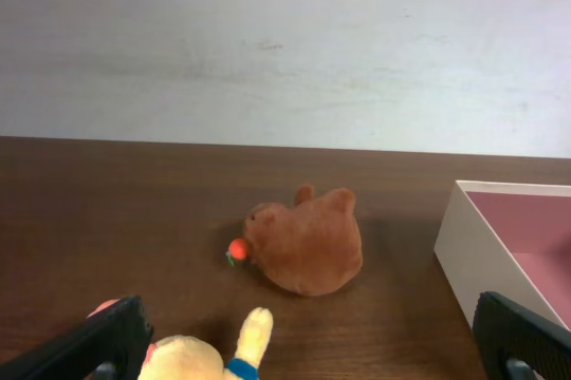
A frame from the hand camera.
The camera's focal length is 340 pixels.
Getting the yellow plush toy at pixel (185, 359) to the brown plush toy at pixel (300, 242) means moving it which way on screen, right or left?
right
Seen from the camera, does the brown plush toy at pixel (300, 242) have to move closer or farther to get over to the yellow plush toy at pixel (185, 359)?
closer
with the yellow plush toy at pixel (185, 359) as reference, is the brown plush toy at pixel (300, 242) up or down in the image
up
